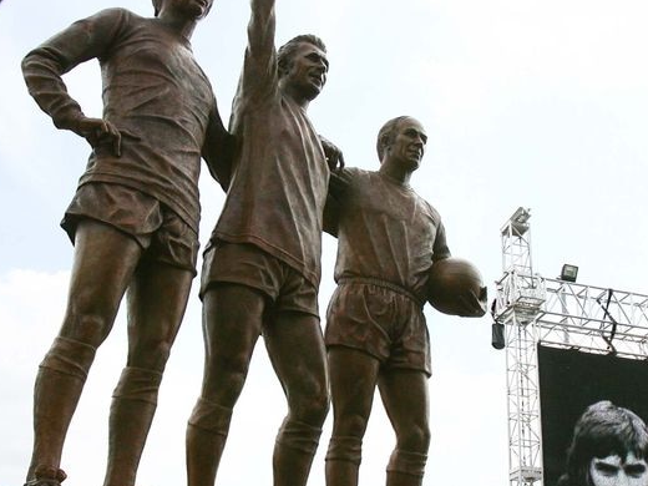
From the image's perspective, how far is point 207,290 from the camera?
4.87 meters

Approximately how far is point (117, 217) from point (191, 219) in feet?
1.52

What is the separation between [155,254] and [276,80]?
1.36 m

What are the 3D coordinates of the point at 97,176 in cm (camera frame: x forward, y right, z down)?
(444, -102, -30)

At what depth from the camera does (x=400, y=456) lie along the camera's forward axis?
18.1 ft

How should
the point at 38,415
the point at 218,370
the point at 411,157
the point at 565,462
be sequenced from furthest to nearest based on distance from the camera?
the point at 565,462 > the point at 411,157 > the point at 218,370 > the point at 38,415

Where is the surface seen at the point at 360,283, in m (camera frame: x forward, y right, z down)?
(5.68, 0.22, 0.24)

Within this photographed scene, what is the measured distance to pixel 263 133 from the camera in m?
5.24

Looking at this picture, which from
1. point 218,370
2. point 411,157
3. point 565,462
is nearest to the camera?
point 218,370

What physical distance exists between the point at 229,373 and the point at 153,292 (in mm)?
534

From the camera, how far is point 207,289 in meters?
4.87

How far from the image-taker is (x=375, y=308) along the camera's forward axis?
18.3 feet

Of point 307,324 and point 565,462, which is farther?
point 565,462

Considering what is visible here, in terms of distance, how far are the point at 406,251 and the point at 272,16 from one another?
162 cm

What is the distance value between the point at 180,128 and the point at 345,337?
5.06ft

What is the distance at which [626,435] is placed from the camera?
14.2 meters

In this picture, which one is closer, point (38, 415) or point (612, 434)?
point (38, 415)

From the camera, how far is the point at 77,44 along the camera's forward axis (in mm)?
4708

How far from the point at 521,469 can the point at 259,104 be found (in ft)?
37.2

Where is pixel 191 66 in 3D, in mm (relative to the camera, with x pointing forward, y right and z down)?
(5038, -686, -914)

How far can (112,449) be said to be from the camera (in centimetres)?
426

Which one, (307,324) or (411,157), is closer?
(307,324)

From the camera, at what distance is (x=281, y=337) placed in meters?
5.01
